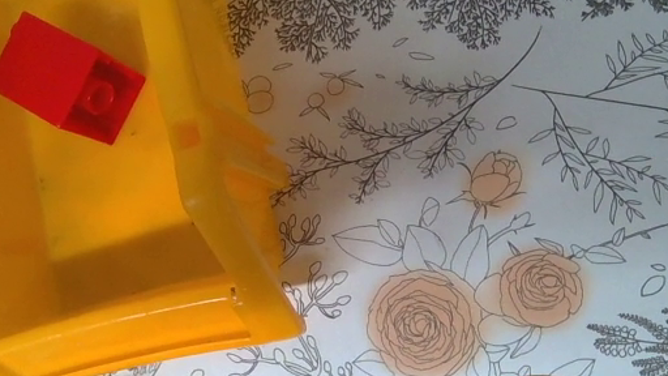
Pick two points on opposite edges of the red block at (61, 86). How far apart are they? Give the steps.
Actual size ~ 3.1 cm
Edge pixels: (45, 119), (85, 42)
Size in the image = sqrt((85 - 45)**2 + (119 - 42)**2) = 87 px
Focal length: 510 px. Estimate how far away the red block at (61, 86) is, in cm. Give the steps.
Distance = focal length * actual size / size in the image = 510 * 3.1 / 87 = 18.2 cm
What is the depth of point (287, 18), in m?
0.199
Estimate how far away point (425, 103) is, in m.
0.184
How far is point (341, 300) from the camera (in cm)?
18.7
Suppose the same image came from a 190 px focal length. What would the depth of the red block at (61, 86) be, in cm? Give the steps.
Distance = focal length * actual size / size in the image = 190 * 3.1 / 87 = 6.8 cm
